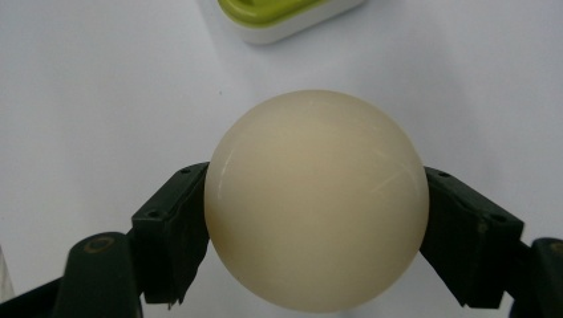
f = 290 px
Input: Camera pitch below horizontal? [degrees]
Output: 86 degrees.
